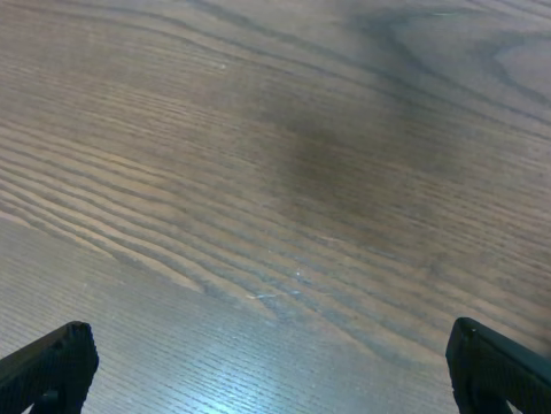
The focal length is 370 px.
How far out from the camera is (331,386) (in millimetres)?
261

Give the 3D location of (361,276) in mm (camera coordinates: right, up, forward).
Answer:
(62, -51, 275)

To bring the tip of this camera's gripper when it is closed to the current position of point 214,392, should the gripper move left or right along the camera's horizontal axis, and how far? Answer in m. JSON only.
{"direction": "left", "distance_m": 0.040}

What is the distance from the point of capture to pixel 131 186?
0.993 feet

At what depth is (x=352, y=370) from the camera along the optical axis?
0.26m

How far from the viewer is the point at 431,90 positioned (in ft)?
0.99

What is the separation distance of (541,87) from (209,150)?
0.26m

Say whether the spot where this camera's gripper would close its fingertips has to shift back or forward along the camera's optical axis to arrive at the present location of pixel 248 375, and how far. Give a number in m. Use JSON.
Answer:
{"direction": "forward", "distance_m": 0.172}

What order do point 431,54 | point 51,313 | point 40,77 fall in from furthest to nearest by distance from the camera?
point 40,77 > point 431,54 > point 51,313

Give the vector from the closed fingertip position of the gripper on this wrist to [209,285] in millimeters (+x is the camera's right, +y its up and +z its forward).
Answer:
(-46, -26, 187)

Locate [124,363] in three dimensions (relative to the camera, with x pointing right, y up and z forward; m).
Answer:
(-0.114, -0.118, 0.275)

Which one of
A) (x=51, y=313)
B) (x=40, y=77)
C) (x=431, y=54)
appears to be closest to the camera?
(x=51, y=313)

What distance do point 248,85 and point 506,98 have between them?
0.670 ft

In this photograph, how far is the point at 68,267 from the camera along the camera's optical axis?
0.961 feet

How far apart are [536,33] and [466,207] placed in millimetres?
156

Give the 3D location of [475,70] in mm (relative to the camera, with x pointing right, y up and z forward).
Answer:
(159, 108, 301)

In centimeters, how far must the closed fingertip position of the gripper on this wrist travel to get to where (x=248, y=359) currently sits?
19.1

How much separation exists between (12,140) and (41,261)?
11.4 cm

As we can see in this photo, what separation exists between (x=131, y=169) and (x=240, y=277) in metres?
0.13

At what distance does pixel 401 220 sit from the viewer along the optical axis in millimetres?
281

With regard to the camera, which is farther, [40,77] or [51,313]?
[40,77]

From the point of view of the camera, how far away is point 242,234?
0.945 feet

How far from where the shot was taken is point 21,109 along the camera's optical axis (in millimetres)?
326

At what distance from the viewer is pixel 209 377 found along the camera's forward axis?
0.27m

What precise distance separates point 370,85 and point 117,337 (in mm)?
280

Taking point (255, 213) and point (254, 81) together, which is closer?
point (255, 213)

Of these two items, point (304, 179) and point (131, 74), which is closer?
point (304, 179)
